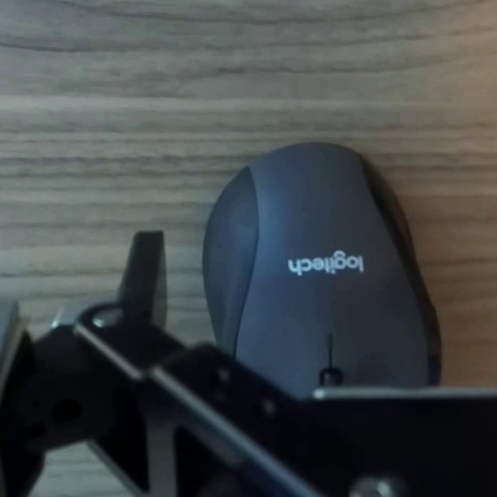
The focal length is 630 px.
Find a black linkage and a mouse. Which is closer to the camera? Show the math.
Black linkage: at (415, 437), depth ≈ 8.7 cm
Mouse: at (321, 229), depth ≈ 17.8 cm
Comparison: 8.7 < 17.8
Answer: black linkage
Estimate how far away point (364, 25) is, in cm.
20.5
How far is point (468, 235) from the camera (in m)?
0.21
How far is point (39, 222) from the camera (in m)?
0.21
